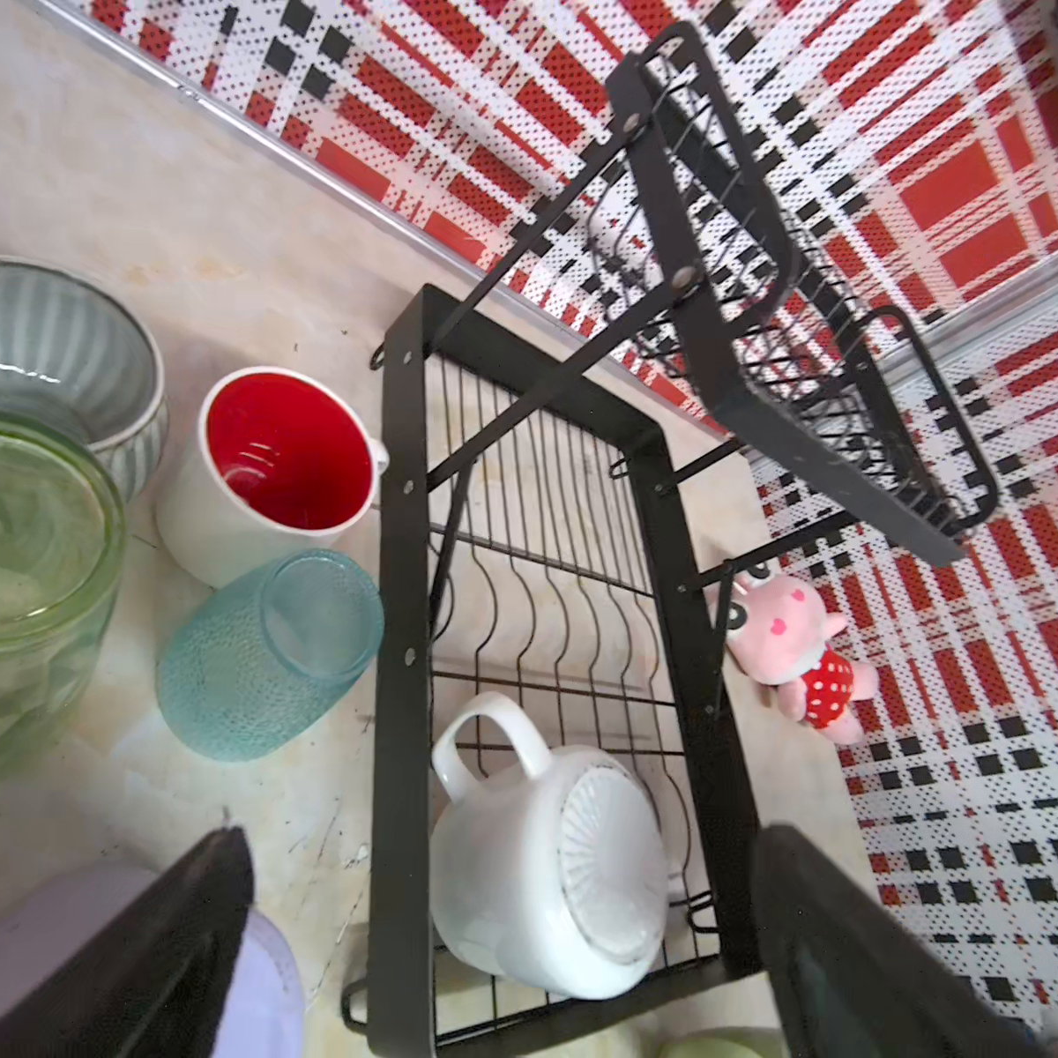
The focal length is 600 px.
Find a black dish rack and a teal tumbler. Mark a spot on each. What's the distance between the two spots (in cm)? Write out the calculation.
Black dish rack: pixel (545, 600), depth ≈ 44.4 cm
Teal tumbler: pixel (274, 648), depth ≈ 22.0 cm
Difference across the image ≈ 11.9 cm
Depth difference = 44.4 − 22.0 = 22.4 cm
Straight-line distance = √(difference across the image² + depth difference²) = √(11.9² + 22.4²) = 25.4 cm
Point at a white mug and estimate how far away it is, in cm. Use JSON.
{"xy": [545, 839], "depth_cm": 24.3}
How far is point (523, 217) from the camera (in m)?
0.610
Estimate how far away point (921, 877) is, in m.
0.663
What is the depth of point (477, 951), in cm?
27.0
